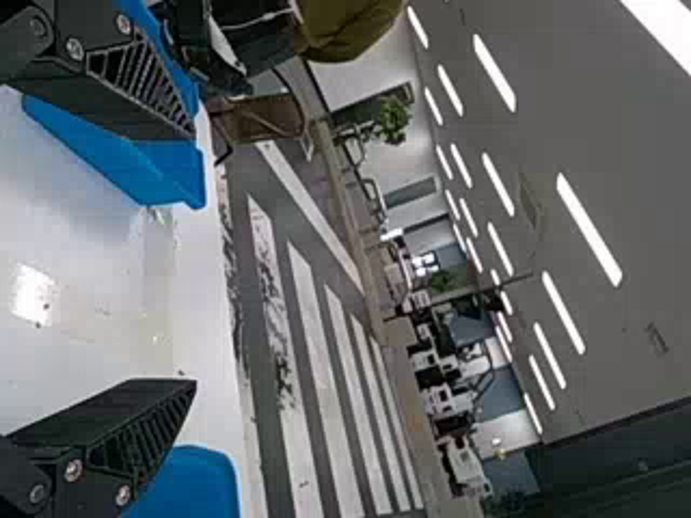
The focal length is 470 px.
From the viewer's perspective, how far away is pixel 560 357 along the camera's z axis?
7.634 metres

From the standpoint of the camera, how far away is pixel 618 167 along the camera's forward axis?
140.52 inches

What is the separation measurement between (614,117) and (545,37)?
113.6 centimetres

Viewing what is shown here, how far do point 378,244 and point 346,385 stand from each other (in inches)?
166.07

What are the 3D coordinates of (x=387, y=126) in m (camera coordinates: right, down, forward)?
(0.753, -2.358, 8.281)

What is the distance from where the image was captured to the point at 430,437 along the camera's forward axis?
7.424 m

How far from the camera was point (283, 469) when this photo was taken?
2522 mm

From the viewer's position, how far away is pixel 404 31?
7800 millimetres

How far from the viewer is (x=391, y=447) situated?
17.406 feet

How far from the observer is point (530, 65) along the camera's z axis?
4595mm

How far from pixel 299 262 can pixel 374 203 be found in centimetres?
447.2

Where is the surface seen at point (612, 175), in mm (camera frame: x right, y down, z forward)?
(2178, -680, 3731)

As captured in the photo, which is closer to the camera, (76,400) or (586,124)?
(76,400)

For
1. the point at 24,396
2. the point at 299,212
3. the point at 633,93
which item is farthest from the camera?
the point at 299,212

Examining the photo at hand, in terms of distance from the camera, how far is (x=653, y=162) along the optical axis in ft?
10.126

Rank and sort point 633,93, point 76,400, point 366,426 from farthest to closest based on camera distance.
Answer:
point 366,426, point 633,93, point 76,400

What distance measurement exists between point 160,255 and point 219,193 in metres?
2.493

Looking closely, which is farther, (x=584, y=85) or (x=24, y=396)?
(x=584, y=85)

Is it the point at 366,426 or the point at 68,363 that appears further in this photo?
the point at 366,426

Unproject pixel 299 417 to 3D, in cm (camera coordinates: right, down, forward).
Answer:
(-29.1, 100.6, 298.3)

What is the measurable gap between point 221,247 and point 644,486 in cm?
137.9

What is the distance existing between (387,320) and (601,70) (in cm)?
489.4

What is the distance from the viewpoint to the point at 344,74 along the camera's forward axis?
8384 mm
